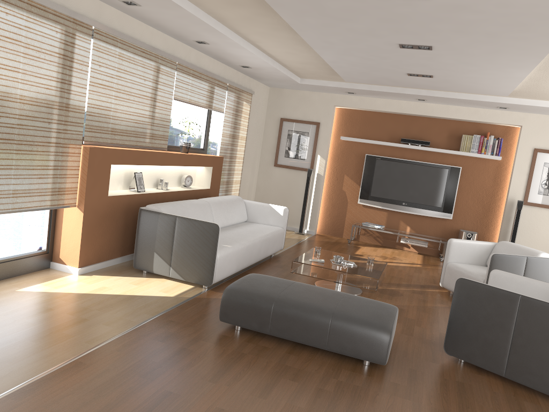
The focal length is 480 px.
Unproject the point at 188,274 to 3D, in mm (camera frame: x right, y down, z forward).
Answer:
(-818, 654, 4549)

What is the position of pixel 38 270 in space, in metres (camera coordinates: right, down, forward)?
(-2.19, 0.60, 4.42)

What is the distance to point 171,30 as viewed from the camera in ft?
16.7

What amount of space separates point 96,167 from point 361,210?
17.1ft

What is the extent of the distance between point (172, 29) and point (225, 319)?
3168mm

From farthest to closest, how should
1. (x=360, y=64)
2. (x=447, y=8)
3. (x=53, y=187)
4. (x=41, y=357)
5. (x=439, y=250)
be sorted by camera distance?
(x=439, y=250) > (x=360, y=64) > (x=53, y=187) > (x=447, y=8) > (x=41, y=357)

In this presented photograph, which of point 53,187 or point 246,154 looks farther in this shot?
point 246,154

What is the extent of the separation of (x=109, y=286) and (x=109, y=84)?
191 centimetres

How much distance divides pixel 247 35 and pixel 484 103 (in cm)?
386

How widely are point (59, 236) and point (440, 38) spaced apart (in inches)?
152

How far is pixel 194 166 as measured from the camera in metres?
6.27

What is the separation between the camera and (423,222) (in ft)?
26.8

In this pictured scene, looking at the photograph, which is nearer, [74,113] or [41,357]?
[41,357]

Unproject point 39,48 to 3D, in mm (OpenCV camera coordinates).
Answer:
(-1839, -1234, 3728)

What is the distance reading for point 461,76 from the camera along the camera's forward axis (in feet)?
17.5

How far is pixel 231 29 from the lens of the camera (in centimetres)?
499

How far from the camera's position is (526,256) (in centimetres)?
514

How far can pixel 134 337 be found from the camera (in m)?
3.30

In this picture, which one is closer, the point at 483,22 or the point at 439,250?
the point at 483,22

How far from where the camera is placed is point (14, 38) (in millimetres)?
3502

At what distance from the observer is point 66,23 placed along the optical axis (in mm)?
3934

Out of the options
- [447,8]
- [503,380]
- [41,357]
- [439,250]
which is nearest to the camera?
[41,357]

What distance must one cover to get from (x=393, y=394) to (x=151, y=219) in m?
2.75
